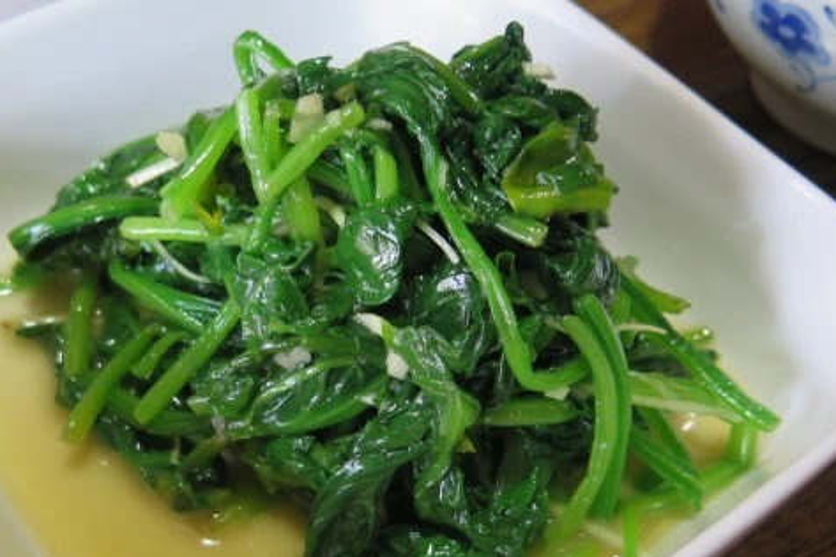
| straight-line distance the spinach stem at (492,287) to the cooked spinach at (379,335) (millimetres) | 24 |
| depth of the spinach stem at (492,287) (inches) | 10.8 |
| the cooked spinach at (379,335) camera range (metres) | 0.283 |
